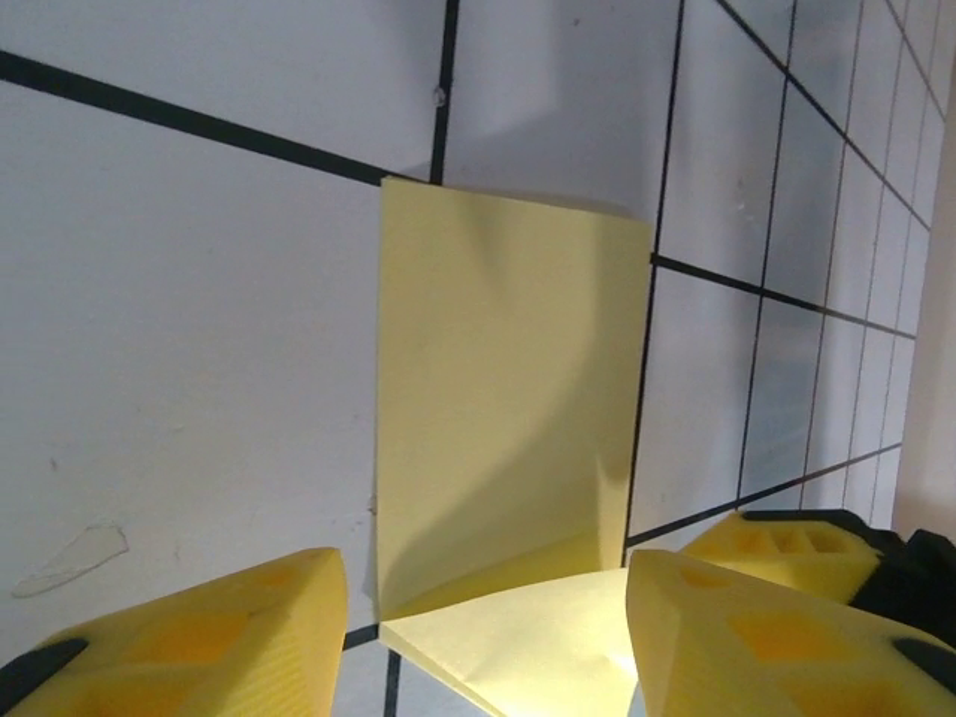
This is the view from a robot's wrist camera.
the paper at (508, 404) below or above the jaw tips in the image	Above.
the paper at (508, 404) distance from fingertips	0.069m.
